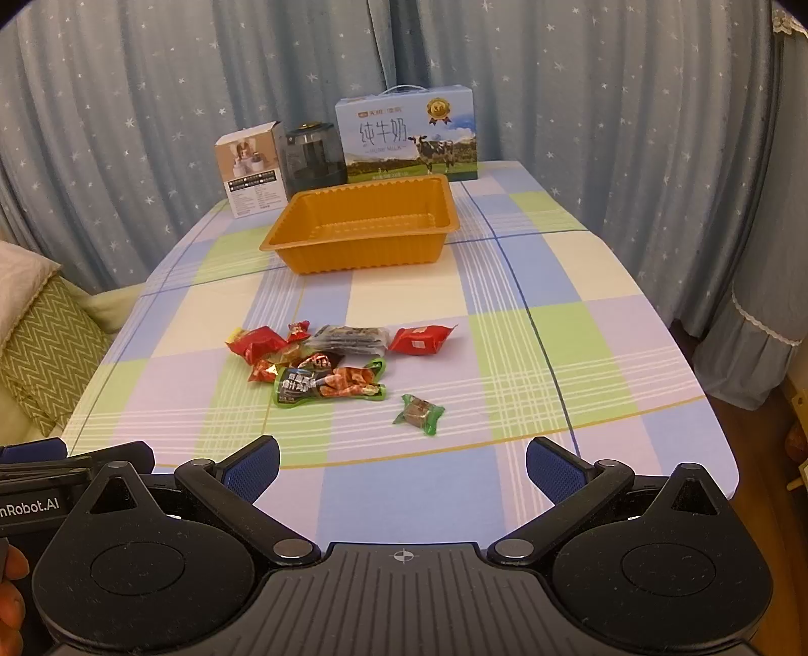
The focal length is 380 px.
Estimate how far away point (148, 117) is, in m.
0.730
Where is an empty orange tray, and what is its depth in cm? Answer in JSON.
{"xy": [283, 255], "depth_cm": 50.6}
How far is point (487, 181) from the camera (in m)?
0.735
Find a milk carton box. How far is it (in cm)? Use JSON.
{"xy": [409, 137], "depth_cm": 67.7}
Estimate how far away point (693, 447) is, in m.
0.268
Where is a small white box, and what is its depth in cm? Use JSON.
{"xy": [250, 172], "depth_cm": 69.6}
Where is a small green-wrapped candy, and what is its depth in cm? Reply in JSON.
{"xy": [420, 413], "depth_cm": 33.1}
